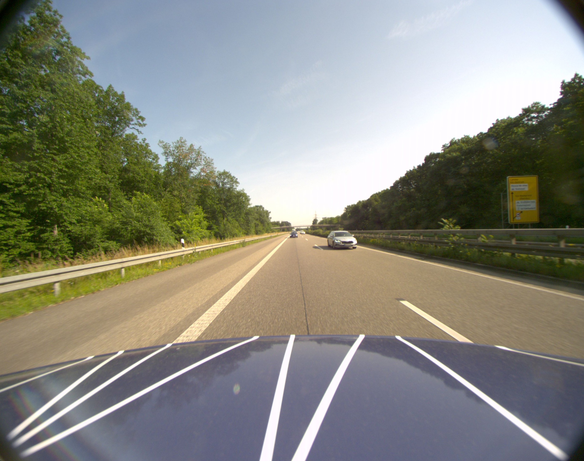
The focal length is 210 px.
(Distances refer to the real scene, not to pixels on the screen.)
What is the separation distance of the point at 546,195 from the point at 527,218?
62.1ft

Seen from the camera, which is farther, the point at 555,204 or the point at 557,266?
the point at 555,204

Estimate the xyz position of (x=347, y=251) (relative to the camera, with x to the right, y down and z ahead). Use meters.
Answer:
(4.10, 1.38, 15.31)

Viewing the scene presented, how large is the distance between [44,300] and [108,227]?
1049 inches

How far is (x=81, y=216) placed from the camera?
25.9 m

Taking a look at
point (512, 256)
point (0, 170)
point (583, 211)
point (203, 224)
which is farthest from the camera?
point (203, 224)

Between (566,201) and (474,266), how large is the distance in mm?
37280

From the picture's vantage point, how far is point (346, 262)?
33.2 feet

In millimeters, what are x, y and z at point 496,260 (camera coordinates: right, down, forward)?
(7425, 1017, 7502)

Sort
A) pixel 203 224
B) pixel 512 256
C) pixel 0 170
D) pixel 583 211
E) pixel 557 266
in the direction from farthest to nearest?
pixel 203 224 > pixel 583 211 > pixel 0 170 > pixel 512 256 > pixel 557 266

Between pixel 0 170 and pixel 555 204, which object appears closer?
pixel 0 170

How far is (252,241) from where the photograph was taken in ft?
89.5

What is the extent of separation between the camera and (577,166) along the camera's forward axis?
27002 mm

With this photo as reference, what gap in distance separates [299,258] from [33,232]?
99.2 ft

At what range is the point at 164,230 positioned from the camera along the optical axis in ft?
105

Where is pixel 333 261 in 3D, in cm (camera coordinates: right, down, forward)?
(205, 150, 1056)

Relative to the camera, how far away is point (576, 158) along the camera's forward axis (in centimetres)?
2632

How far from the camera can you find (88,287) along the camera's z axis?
6.09 metres

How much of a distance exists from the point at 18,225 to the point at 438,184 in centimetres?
7385

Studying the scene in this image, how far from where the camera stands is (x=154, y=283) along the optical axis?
7098 millimetres

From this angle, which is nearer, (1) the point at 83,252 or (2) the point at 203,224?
(1) the point at 83,252

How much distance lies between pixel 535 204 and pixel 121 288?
109ft

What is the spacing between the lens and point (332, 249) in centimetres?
1727
